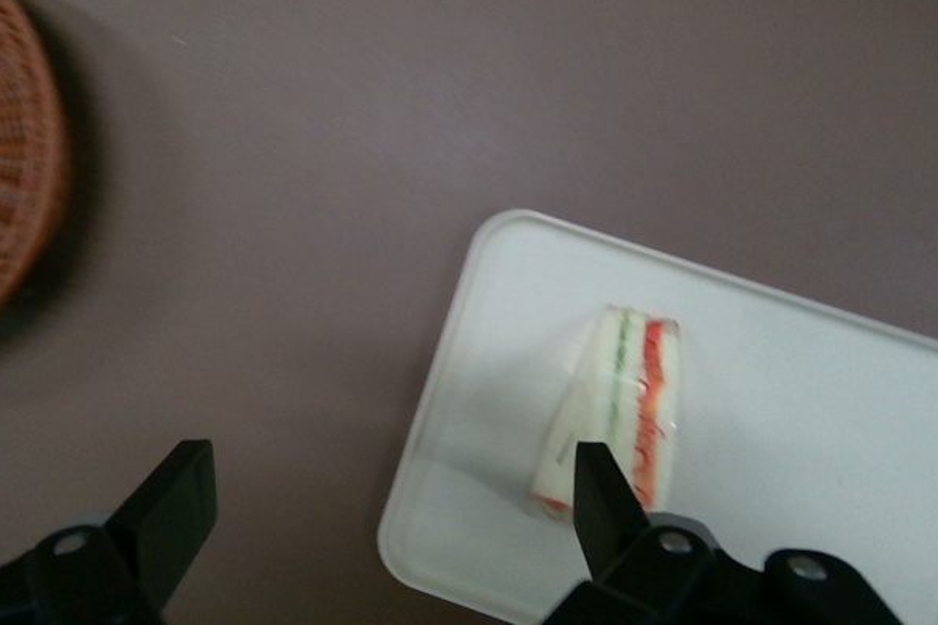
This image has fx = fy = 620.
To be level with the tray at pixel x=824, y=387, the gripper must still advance 22.2 cm.
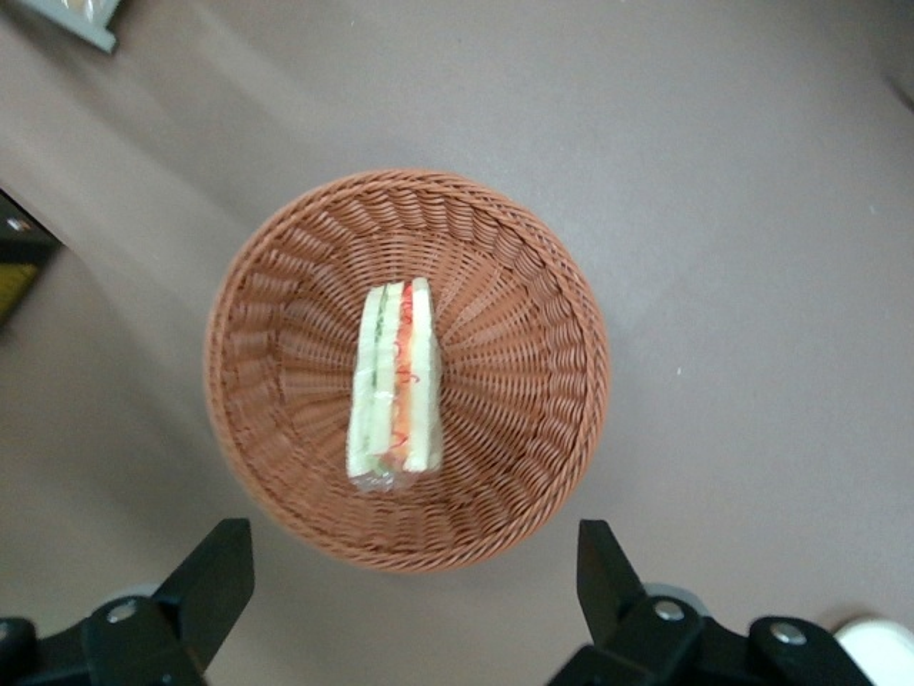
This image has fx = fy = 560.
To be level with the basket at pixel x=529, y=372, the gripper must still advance 26.7 cm.
